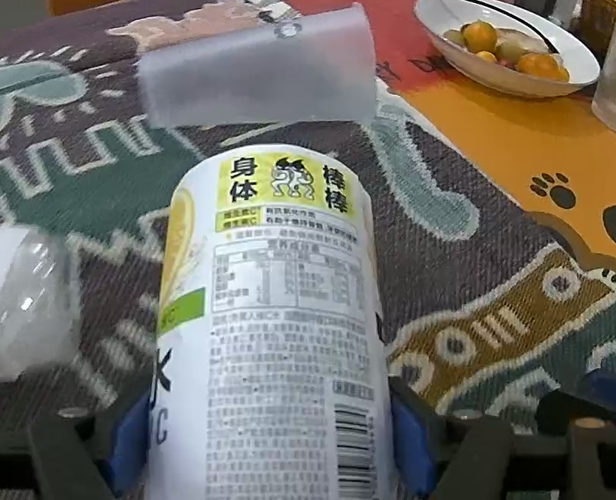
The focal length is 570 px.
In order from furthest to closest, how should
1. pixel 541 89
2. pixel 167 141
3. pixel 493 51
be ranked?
pixel 493 51 → pixel 541 89 → pixel 167 141

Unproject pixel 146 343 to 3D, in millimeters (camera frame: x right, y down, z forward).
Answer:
(-77, 44, 259)

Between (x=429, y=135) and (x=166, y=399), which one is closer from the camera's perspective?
(x=166, y=399)

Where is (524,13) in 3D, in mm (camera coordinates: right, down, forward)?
(254, -274, 580)

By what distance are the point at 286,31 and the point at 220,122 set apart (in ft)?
0.261

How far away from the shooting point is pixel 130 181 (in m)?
0.331

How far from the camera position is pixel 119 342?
25.6cm

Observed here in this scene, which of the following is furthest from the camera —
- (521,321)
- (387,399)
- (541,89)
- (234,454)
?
(541,89)

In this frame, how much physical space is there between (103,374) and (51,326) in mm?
38

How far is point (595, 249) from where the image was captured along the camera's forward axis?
0.366 m

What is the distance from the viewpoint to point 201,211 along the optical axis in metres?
0.140

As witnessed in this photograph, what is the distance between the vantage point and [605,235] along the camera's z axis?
378mm

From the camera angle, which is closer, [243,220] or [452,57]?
[243,220]

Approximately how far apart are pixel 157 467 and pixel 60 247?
156 millimetres

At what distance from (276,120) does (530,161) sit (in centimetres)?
20.9

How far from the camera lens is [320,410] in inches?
4.26

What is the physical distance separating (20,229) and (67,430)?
0.161 m

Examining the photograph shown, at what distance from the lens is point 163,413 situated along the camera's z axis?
0.113 metres

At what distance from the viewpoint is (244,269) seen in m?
0.126

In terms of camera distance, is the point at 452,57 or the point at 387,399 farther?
the point at 452,57

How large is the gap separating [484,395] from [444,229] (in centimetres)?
11.7

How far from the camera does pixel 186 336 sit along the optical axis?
120mm

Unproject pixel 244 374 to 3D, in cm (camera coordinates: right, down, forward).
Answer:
(-1.3, 2.5, 11.1)
